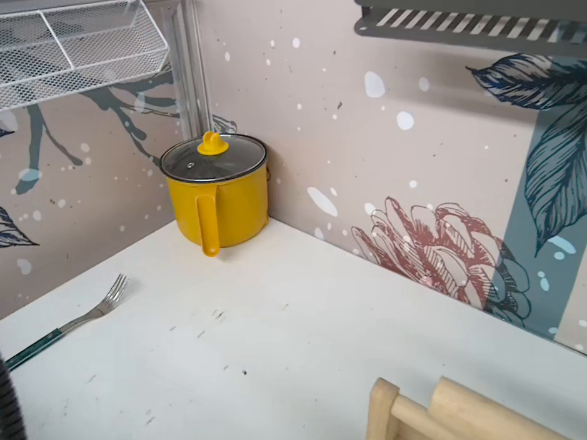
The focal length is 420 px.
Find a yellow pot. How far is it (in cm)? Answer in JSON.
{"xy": [214, 172], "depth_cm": 62.3}
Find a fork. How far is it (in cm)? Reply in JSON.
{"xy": [109, 302], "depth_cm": 58.6}
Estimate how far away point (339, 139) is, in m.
0.633
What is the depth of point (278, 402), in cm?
45.8
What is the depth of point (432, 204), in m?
0.580
